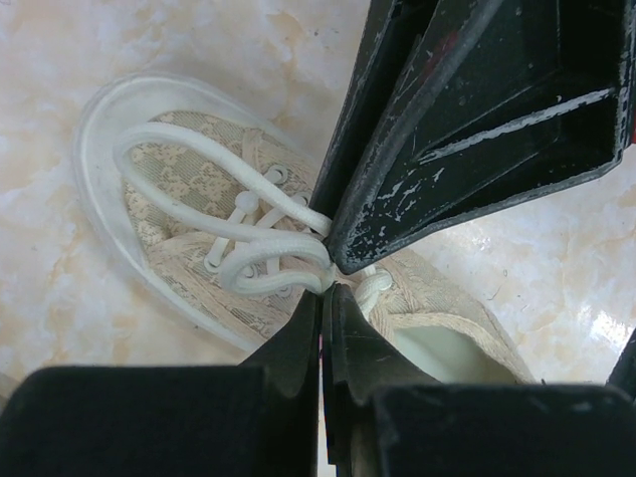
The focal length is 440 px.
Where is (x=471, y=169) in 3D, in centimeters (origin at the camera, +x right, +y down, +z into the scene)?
(4.2, -1.9, 11.8)

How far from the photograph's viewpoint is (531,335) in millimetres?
256

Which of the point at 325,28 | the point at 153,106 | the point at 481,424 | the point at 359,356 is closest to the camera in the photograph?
the point at 481,424

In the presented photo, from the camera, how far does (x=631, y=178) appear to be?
268mm

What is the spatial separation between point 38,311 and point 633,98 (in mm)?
256

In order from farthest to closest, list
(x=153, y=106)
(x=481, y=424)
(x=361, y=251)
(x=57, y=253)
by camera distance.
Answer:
(x=57, y=253)
(x=153, y=106)
(x=361, y=251)
(x=481, y=424)

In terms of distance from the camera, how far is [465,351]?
0.181m

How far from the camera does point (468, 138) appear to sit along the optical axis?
108 mm

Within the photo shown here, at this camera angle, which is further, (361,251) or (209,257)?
(209,257)

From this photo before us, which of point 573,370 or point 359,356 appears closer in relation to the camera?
point 359,356

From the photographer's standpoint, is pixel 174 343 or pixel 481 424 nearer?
pixel 481 424

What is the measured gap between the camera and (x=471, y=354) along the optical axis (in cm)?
18.0

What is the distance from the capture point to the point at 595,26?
0.094 m

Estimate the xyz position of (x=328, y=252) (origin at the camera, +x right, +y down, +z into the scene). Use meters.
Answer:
(0.003, 0.004, 0.130)

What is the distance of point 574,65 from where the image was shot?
0.343 ft

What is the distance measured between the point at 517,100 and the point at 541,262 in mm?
179

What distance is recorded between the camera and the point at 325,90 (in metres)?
0.243

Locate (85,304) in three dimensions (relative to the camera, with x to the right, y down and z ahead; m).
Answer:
(-0.118, 0.034, 0.223)

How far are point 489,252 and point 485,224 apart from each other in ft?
0.055

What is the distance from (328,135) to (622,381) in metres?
0.249

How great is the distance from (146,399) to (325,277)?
0.107 meters

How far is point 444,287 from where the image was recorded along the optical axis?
0.181 m

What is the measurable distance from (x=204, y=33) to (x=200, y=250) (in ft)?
0.419
